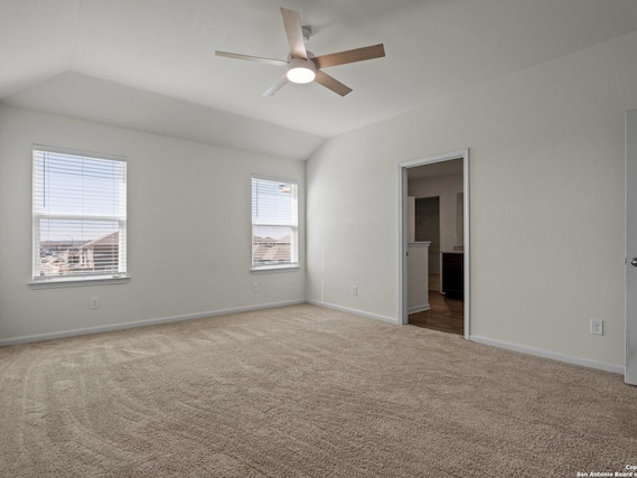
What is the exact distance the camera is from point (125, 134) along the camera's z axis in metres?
4.39

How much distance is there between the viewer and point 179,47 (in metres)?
3.03

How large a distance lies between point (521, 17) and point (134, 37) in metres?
2.98

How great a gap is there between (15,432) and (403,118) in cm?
457

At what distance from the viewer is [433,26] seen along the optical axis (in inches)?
110

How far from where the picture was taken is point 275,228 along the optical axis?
19.1 ft

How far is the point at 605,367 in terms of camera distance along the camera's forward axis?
9.77 feet

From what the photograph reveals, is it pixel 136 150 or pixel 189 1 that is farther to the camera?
pixel 136 150

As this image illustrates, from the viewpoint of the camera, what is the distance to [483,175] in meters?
3.78

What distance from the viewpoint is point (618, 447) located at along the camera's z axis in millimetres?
1892

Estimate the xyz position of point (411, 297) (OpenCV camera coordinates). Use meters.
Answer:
(1.38, 0.86, 5.34)

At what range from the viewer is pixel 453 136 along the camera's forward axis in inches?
158

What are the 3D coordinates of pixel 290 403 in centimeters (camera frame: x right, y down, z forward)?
(-19, 110, 239)

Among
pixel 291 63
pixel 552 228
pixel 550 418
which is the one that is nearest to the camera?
pixel 550 418

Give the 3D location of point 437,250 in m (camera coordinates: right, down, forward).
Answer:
(3.14, 0.30, 9.55)

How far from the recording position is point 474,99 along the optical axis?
12.5 ft

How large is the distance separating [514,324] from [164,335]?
3.73m

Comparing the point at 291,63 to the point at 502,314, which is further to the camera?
the point at 502,314

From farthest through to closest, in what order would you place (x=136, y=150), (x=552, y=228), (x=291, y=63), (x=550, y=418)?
(x=136, y=150) > (x=552, y=228) > (x=291, y=63) > (x=550, y=418)

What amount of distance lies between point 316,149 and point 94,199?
10.7ft

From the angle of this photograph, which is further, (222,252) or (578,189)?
(222,252)

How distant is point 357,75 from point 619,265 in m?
2.84

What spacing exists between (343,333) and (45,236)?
3.47 m
